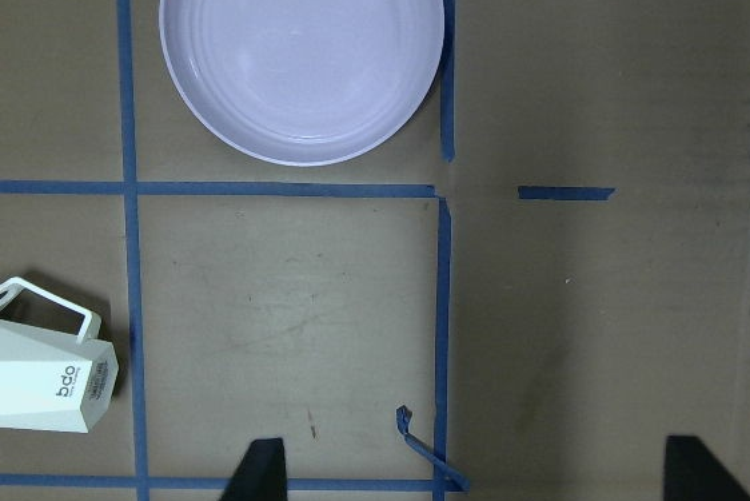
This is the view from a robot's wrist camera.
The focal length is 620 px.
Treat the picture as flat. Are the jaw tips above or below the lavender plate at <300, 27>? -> below
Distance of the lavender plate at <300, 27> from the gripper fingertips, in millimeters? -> about 373 millimeters
